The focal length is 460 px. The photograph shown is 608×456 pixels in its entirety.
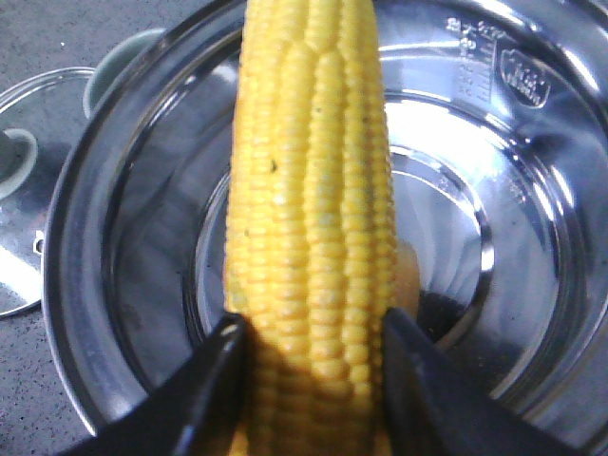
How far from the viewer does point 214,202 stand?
0.883 ft

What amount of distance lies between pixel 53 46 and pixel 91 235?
1.232 feet

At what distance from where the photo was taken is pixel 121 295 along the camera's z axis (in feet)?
0.673

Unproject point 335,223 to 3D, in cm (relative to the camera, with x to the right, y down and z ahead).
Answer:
(0.6, 0.1, 10.1)

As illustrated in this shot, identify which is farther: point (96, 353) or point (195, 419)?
point (96, 353)

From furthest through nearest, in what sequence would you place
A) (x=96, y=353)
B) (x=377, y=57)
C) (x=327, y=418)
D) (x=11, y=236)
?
1. (x=11, y=236)
2. (x=96, y=353)
3. (x=377, y=57)
4. (x=327, y=418)

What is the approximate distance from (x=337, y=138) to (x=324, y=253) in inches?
1.06

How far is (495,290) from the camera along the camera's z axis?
251mm

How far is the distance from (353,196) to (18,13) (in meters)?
0.590

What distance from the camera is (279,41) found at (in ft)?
0.370

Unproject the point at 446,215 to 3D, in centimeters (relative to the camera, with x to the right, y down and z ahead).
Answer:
(8.2, -0.2, 27.6)

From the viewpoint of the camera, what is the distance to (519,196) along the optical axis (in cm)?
23.6

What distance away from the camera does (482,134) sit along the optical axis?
24.0cm

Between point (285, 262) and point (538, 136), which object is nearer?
point (285, 262)

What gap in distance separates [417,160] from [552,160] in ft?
0.269

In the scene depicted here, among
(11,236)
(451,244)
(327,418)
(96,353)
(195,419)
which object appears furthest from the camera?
(11,236)

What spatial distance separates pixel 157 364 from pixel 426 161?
180 mm

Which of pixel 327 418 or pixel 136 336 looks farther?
pixel 136 336

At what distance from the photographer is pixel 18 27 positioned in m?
0.519

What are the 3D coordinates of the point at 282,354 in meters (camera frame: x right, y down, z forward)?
(-0.005, 0.028, 0.096)

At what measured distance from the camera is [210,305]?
26.0 centimetres

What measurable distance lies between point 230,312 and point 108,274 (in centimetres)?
12.3

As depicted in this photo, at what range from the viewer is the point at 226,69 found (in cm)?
25.5
